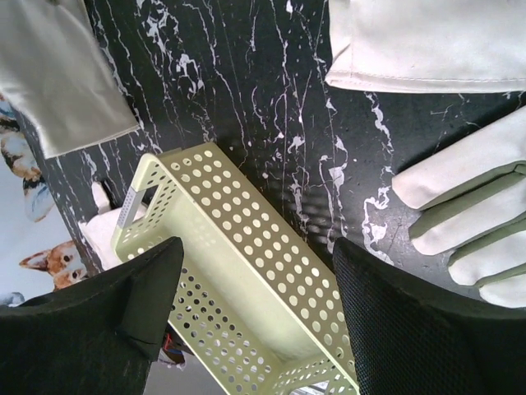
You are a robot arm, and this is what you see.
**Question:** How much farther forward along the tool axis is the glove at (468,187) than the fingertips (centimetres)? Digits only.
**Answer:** 7.1

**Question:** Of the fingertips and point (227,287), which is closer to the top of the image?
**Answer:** The fingertips.

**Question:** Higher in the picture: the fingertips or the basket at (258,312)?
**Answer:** The fingertips.

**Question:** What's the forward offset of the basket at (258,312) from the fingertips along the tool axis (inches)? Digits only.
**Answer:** 3.4

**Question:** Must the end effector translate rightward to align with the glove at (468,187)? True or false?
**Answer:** True.

